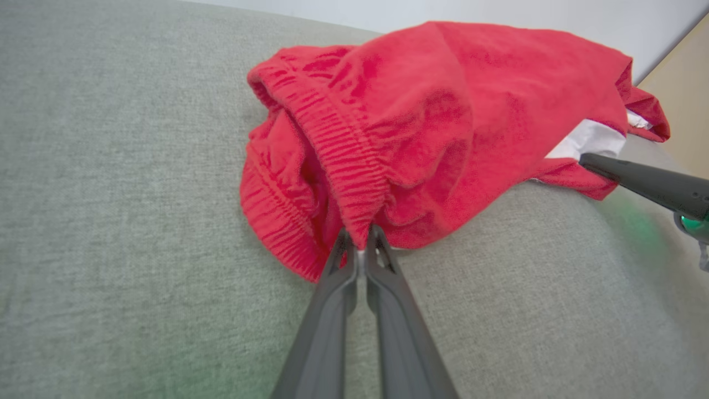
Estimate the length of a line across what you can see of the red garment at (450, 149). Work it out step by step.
Actual span ~ 9.5 cm
Opposite edges: (415, 27), (470, 218)
Span in pixels = sqrt((470 - 415)**2 + (218 - 27)**2) = 199 px
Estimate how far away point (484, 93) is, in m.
0.138
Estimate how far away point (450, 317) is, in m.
0.112
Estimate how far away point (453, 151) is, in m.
0.109
